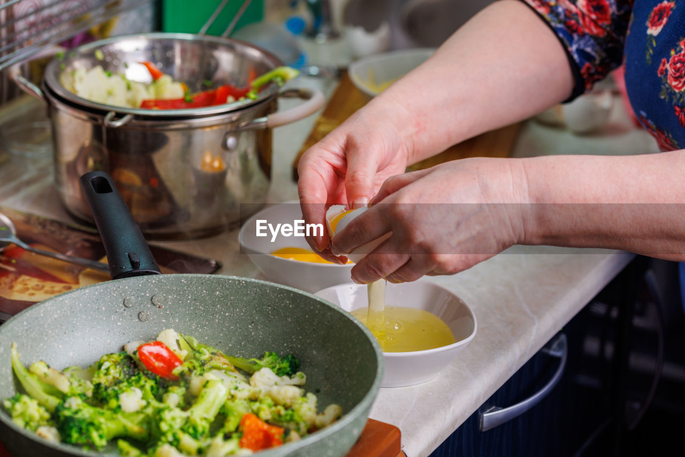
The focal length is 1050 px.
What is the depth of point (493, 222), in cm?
75.9
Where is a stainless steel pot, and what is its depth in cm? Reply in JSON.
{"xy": [170, 134], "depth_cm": 92.0}
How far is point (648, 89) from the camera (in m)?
0.905
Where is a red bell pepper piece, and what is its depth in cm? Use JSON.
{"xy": [197, 99], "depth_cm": 103.7}
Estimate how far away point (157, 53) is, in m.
1.099
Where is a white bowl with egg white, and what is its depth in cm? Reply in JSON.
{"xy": [420, 300], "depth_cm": 87.2}
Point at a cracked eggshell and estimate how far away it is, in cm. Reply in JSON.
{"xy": [342, 222], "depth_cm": 79.2}
